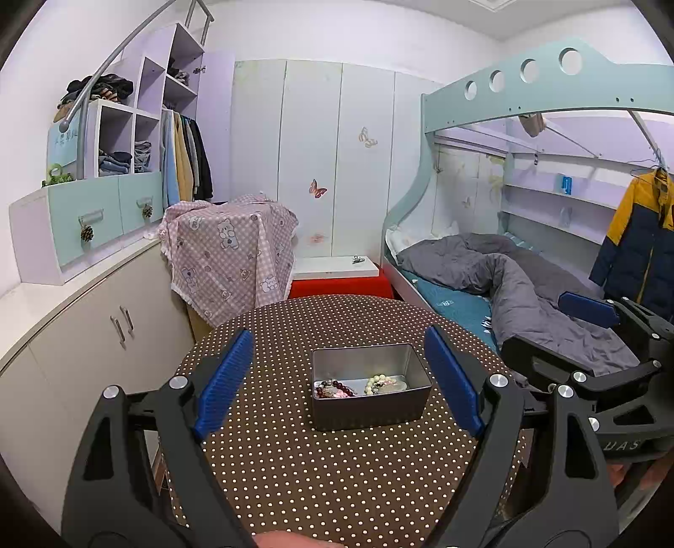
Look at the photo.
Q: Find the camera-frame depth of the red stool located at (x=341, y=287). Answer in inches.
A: 62.1 inches
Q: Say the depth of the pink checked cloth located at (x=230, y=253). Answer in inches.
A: 40.8 inches
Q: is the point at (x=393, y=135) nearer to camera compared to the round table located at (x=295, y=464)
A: no
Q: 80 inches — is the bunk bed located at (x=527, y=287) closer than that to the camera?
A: yes
